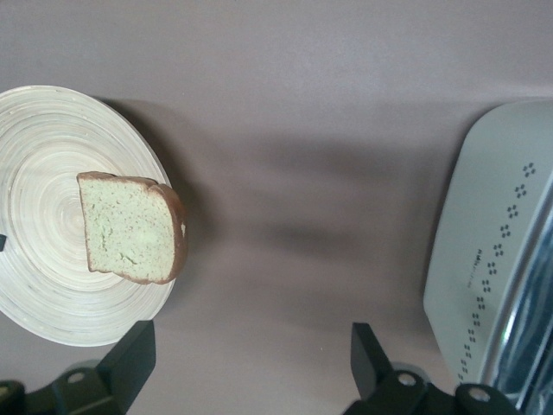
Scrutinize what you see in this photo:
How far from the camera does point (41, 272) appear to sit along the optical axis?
0.46 meters

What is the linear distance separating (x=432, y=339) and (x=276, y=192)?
253mm

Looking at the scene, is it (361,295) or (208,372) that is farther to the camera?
(208,372)

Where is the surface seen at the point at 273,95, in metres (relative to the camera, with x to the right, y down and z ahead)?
(-0.005, -0.118, 0.348)

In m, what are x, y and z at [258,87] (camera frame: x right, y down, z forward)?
(-0.021, -0.126, 0.349)

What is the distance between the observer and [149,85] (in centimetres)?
37.1

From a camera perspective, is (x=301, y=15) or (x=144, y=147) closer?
(x=301, y=15)

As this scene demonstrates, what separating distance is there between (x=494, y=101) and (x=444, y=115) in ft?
0.15

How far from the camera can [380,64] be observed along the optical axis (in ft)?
1.05

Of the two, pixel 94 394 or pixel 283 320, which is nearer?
pixel 94 394

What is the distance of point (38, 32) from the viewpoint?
0.38 m

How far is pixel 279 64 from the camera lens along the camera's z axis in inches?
13.32

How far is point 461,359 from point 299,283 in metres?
0.20

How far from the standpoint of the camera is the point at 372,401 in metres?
0.09

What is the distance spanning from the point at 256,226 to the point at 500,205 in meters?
0.25

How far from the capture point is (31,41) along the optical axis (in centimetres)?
38.2

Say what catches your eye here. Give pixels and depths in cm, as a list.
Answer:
- slice (130, 229): 38.0 cm

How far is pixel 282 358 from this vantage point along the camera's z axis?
0.44m
